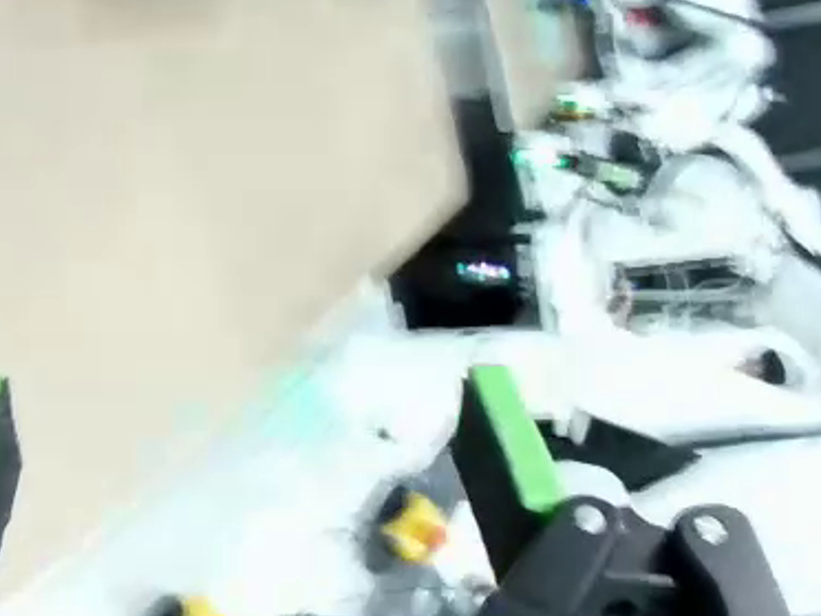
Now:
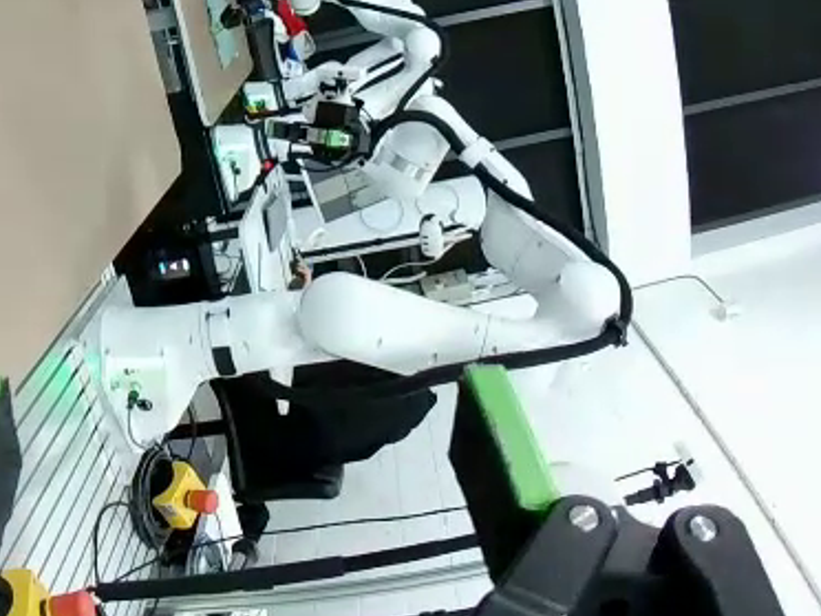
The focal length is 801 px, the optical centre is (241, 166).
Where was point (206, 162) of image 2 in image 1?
[506, 166]
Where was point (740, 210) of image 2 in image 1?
out of view
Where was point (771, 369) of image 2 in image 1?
out of view
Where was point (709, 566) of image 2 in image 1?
on the gripper
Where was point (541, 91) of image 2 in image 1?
out of view
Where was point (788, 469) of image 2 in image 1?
out of view
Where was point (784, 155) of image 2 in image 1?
out of view
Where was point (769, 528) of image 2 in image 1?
out of view
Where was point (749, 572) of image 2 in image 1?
on the gripper
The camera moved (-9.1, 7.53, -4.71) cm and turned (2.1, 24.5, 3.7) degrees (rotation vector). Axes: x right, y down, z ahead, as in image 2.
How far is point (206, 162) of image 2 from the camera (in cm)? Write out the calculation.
In image 1: (506, 166)
Lens distortion: too large to triangulate
Depth by eye ~ 206.5 cm
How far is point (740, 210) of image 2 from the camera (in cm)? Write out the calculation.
In image 1: out of view, so can't triangulate
Depth by eye ~ 438.5 cm
